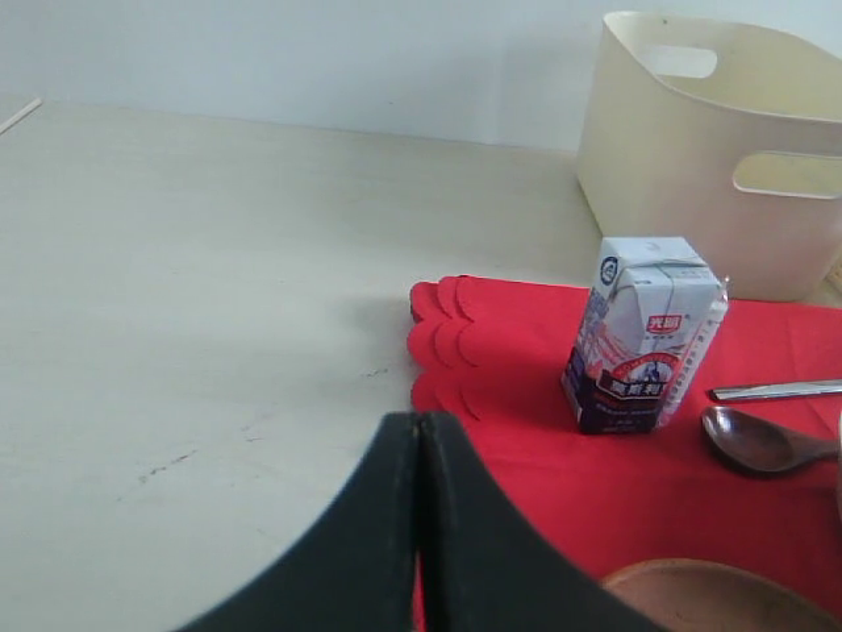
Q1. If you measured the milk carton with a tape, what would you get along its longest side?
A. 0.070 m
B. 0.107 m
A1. B

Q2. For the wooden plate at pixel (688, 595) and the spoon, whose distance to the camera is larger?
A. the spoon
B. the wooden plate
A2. A

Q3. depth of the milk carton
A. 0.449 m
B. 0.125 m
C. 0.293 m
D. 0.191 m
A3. C

